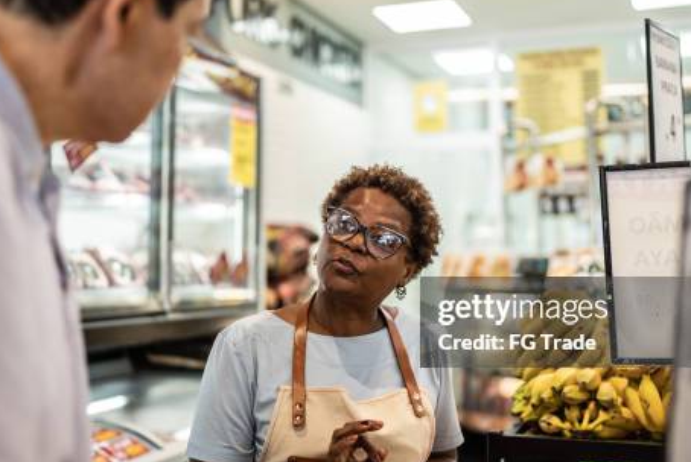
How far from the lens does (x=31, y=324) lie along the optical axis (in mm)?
883

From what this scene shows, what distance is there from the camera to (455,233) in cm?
859

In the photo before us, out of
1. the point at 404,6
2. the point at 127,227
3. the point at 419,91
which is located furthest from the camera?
the point at 419,91

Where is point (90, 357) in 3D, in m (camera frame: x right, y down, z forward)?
(-1.23, 0.61, 4.12)

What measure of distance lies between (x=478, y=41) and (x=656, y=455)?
6782 millimetres

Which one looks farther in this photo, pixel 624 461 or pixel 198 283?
pixel 198 283

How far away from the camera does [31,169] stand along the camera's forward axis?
96cm

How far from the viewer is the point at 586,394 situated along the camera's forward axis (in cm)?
222

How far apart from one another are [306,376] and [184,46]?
120cm

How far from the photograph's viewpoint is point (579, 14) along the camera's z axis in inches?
300

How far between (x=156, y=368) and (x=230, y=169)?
1241 millimetres

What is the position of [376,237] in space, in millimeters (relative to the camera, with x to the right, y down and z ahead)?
(81, 18, 2242)

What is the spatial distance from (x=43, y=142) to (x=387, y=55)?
8.16 meters

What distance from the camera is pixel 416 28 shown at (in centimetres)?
793

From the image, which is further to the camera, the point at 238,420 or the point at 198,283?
the point at 198,283

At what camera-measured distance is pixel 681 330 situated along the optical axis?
105 centimetres

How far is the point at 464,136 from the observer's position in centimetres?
849

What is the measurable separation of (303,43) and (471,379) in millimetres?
3446

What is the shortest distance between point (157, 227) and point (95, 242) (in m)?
0.32

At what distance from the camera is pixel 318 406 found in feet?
6.99

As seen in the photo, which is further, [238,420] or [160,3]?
[238,420]

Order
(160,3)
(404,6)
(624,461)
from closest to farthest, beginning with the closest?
(160,3) → (624,461) → (404,6)

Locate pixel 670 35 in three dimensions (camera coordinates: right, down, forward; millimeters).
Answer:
(893, -537, 2359)
